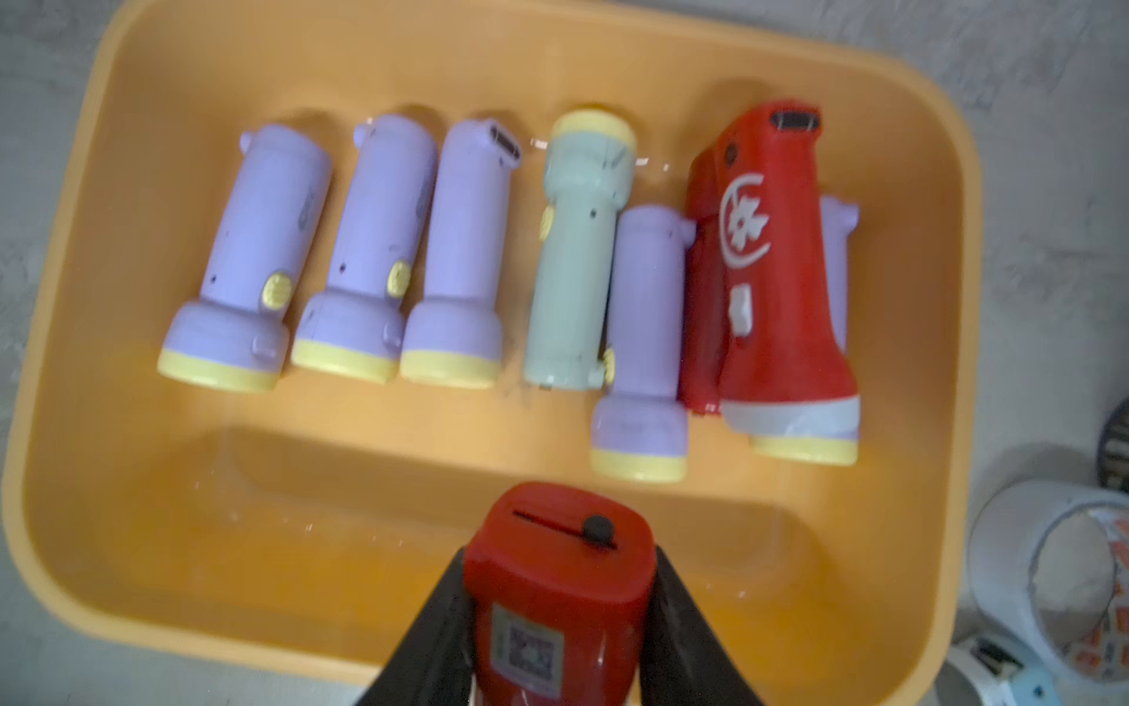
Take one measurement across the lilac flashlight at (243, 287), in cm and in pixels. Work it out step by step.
Real span ≈ 12.0 cm
Edge pixels: (212, 387), (293, 130)
Span in the image = √((293 - 212)² + (387 - 130)²) = 269 px
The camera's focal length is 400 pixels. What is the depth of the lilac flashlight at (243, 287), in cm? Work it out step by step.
Distance from the camera = focal length · real span / span in the image = 400 · 12.0 / 269 = 17.8 cm
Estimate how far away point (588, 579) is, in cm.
6.8
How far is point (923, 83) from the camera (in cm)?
16.0
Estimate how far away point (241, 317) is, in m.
0.183
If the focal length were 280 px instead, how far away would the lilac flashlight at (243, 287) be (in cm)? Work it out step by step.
Distance from the camera = focal length · real span / span in the image = 280 · 12.0 / 269 = 12.5 cm
